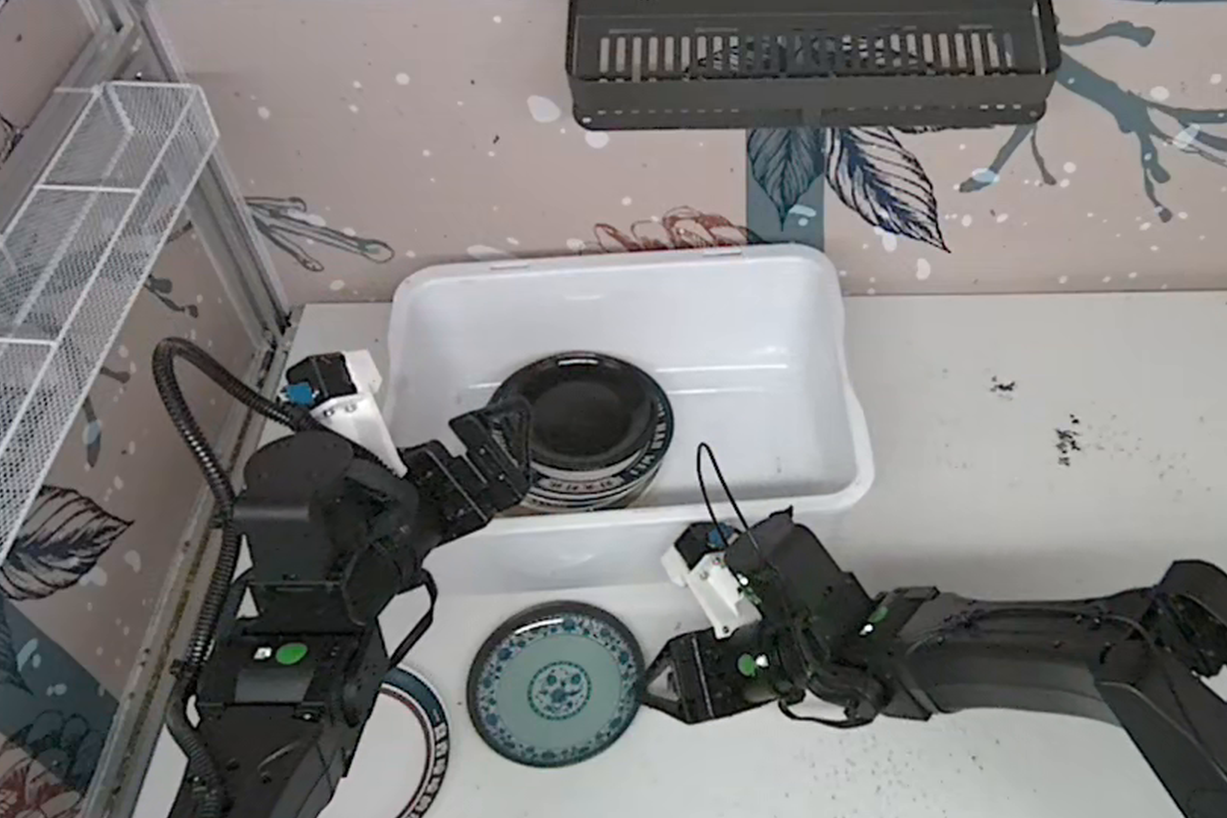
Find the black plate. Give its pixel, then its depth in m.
(605, 399), 1.114 m
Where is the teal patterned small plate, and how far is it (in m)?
(555, 682), 0.951 m
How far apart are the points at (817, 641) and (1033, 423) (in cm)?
50.6
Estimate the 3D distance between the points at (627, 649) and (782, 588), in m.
0.264
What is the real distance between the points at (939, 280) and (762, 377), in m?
0.255
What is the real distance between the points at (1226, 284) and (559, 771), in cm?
92.7
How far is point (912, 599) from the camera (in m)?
0.731
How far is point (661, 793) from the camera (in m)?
0.882
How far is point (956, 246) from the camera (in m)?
1.247
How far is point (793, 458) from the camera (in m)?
1.114
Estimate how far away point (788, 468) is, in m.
1.109
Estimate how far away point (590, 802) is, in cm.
87.8
